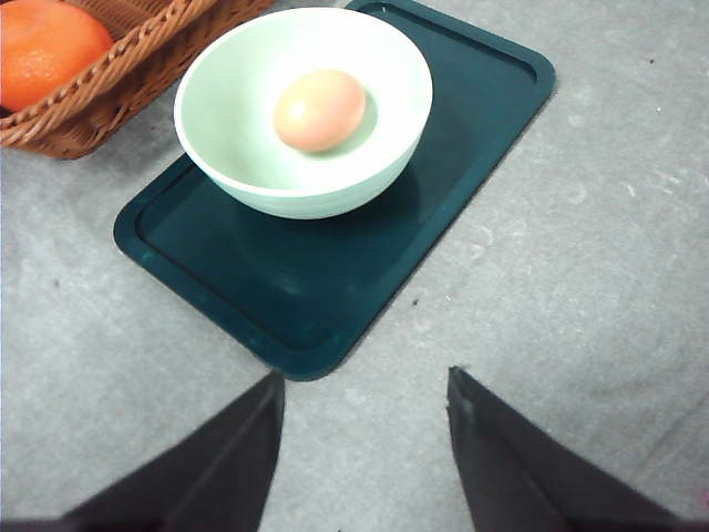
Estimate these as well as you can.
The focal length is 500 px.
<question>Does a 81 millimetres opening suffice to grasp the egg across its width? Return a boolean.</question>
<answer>true</answer>
